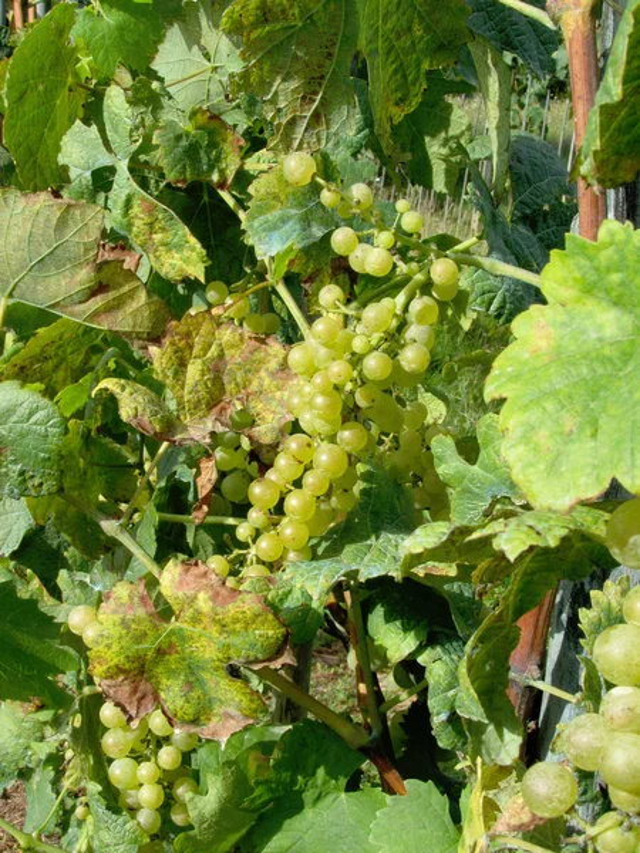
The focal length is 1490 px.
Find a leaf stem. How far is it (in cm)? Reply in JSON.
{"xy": [316, 708], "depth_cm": 64.9}
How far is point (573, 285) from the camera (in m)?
0.469
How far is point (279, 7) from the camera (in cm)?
66.2
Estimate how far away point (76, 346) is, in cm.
69.9
